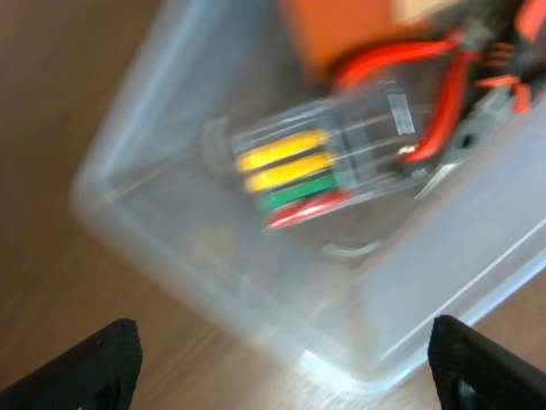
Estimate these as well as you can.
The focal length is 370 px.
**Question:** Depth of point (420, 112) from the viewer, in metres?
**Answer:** 0.231 m

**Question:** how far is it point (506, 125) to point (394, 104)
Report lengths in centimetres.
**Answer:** 7.3 cm

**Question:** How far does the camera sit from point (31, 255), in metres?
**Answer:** 0.320 m

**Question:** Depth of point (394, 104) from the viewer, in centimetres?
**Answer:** 23.3 cm

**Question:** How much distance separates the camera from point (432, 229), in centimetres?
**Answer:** 25.9 cm

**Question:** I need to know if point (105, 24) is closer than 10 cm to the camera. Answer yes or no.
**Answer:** No

